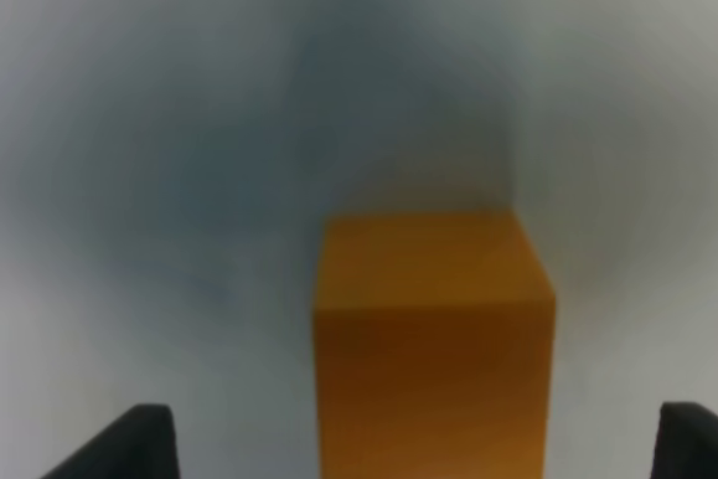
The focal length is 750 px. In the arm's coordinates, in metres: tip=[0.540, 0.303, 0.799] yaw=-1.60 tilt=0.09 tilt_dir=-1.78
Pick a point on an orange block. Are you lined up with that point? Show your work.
Orange block: pixel (434, 305)
Spot straight below the gripper: (423, 423)
Gap right in the image: about 0.001 m
Gap up in the image: about 0.022 m
Image right, in the arm's axes = (cos(yaw), sin(yaw)) = (cos(-1.60), sin(-1.60)) = (-0.029, -1.000)
Image up, in the arm's axes = (-sin(yaw), cos(yaw)) = (1.000, -0.029)
Move = gap right * image right + gap up * image up = 0.001 * (-0.029, -1.000) + 0.022 * (1.000, -0.029) = (0.022, -0.002) m
Target = tip + move = (0.540, 0.303) + (0.022, -0.002) = (0.562, 0.301) m
Distance to move = sqrt(0.022^2 + (-0.002)^2) = 0.022 m
Lined up (within 0.02 m)? 0.022 >= 0.02, so no
